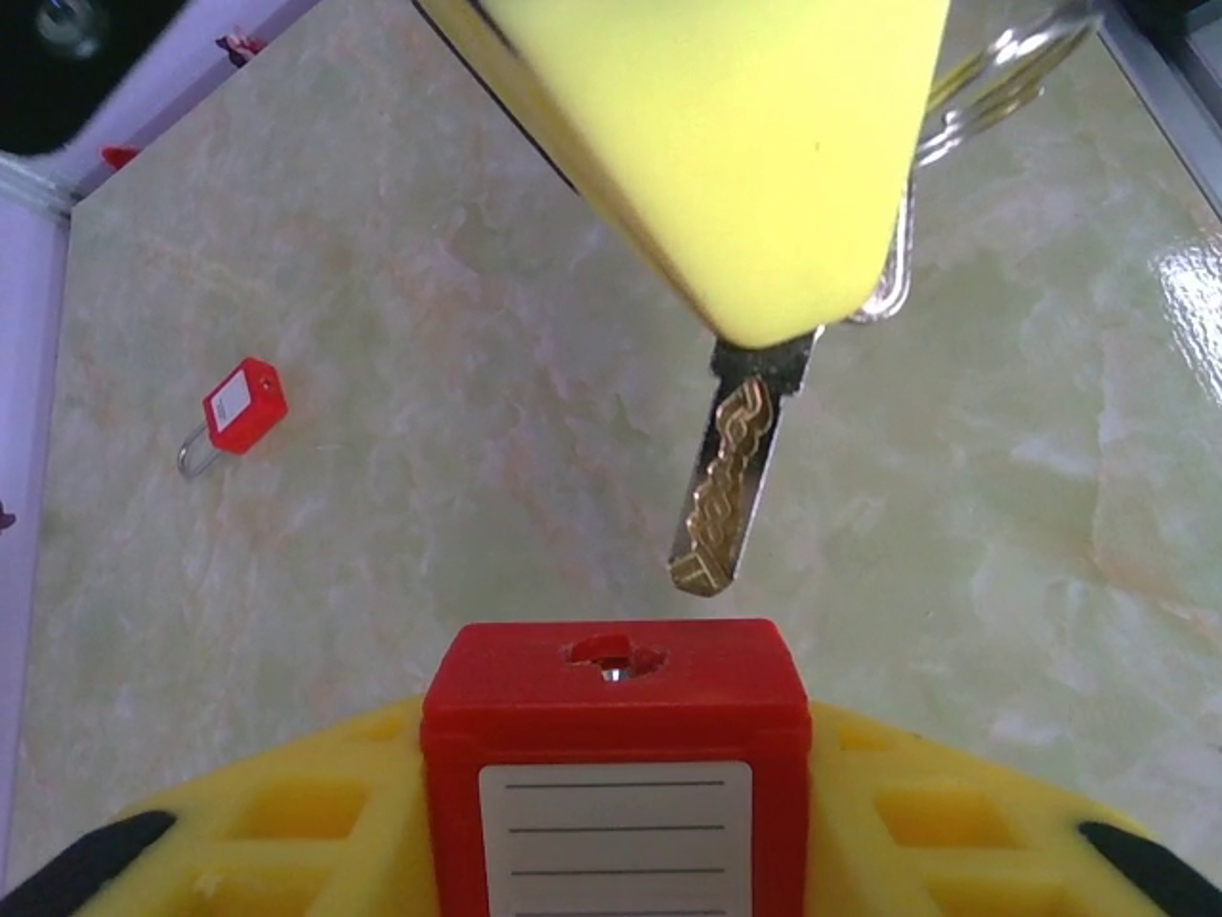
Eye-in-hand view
[INFO] the red padlock at 249,402 real width: 0.043 m.
[INFO] the red padlock at 249,402 to the white label at 583,839 straight line: 0.426 m.
[INFO] nearer item, the red padlock at 249,402 vs the white label at 583,839: The white label.
